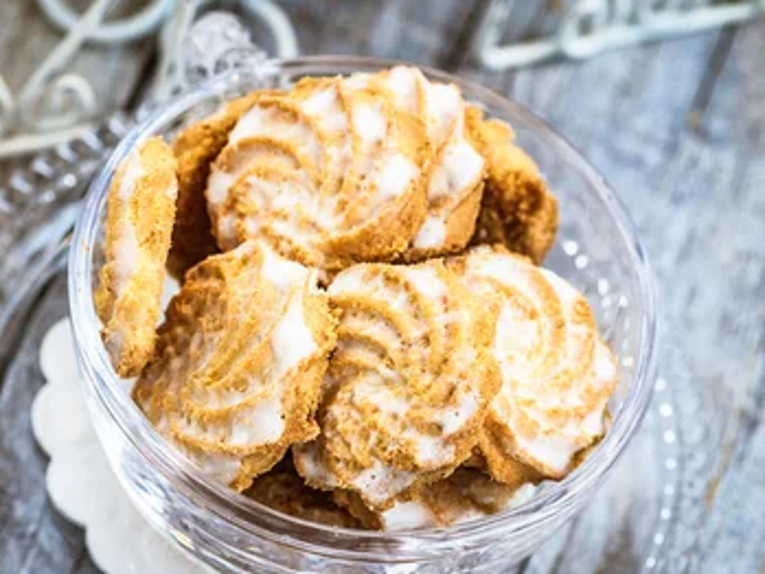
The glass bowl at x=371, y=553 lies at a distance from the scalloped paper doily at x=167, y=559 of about 7.0 centimetres.
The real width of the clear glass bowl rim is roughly 11.4 centimetres.
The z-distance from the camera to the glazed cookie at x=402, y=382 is 50.1 centimetres.
